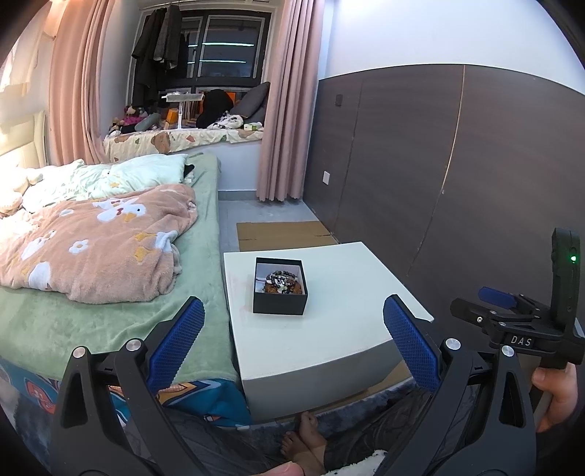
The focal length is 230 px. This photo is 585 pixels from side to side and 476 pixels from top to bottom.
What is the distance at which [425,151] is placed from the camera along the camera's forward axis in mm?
815

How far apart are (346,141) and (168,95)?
158.2cm

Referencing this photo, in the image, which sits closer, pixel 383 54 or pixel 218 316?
pixel 218 316

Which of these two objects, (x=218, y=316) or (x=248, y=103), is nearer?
(x=218, y=316)

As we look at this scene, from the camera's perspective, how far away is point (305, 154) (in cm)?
194.1

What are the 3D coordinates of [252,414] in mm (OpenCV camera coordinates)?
(-101, 454, 429)

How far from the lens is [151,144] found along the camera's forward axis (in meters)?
1.56

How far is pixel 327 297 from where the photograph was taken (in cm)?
50.7

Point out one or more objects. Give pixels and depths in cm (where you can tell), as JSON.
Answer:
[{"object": "pink blanket", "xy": [94, 249]}, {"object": "black box", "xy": [280, 286], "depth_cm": 47.8}, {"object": "bed", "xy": [109, 311], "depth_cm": 34.4}, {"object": "dark panelled wall", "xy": [438, 164], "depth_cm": 75.5}]

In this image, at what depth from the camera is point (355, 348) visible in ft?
1.24

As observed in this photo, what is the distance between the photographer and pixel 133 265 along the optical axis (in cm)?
39.8

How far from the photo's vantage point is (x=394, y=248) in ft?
3.46

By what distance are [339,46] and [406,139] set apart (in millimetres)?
1281

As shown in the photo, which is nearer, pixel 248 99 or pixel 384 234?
pixel 384 234

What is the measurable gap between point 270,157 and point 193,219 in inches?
49.12

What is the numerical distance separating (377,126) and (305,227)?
945mm

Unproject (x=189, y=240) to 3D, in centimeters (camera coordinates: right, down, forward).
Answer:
(-31.5, 1.7, 63.9)

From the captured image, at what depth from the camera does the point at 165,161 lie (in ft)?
3.26
